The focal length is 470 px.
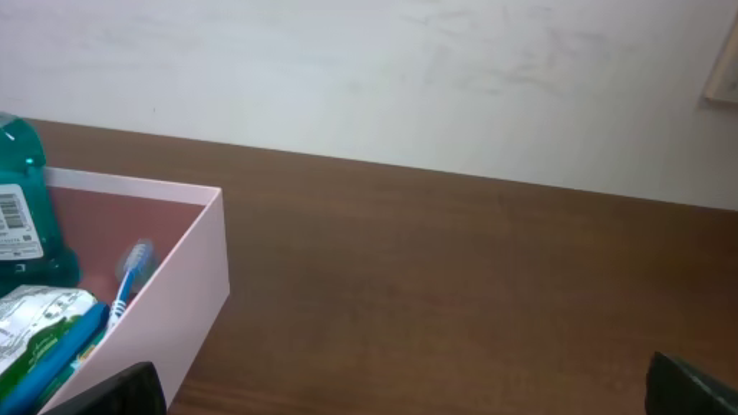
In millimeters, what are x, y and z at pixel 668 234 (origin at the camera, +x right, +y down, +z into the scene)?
(354, 32, 533)

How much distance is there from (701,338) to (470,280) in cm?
19.7

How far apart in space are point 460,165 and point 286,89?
0.247 meters

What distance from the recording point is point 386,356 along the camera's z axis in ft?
1.074

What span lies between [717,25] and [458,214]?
1.184 ft

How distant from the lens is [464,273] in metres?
0.425

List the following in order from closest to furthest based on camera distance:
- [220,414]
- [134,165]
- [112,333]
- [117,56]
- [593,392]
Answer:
1. [112,333]
2. [220,414]
3. [593,392]
4. [134,165]
5. [117,56]

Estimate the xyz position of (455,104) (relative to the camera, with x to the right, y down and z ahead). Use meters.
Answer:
(0.110, -0.130, 0.585)

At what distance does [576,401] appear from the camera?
30.6 centimetres

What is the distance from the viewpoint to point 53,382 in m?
0.264

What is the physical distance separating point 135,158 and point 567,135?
539mm

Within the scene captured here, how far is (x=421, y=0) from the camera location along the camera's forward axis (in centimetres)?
53.3

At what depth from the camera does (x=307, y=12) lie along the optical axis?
552mm

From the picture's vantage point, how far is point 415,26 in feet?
1.795

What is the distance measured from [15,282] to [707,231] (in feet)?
2.277

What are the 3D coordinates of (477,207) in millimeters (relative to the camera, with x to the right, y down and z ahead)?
(128, 0, 545)

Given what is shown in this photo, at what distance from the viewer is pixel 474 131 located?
598mm

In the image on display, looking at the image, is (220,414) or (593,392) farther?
(593,392)

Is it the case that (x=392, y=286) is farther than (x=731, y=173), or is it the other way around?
(x=731, y=173)

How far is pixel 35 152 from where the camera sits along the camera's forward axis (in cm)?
30.3

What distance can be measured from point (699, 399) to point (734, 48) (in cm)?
60.6

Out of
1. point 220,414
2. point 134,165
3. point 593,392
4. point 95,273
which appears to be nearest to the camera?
point 220,414

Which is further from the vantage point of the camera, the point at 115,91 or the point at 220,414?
the point at 115,91
